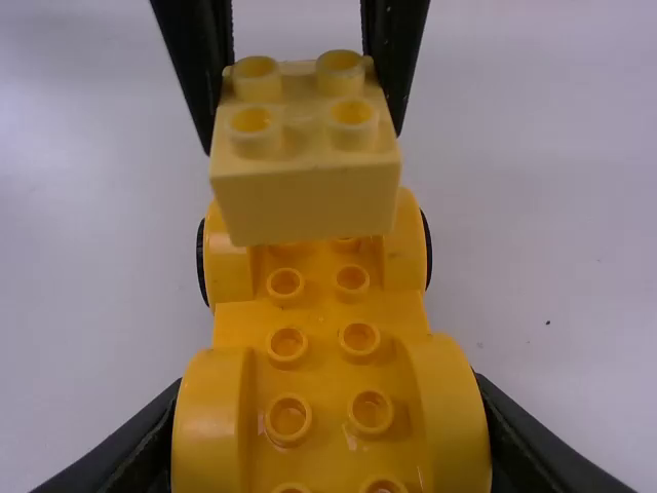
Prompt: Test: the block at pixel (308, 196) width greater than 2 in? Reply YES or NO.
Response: NO

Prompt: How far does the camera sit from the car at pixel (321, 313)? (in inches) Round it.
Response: Approx. 4 in

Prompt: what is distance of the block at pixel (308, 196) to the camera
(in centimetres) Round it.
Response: Approx. 7 cm

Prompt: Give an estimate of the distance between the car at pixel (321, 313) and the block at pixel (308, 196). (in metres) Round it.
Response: Approx. 0.04 m

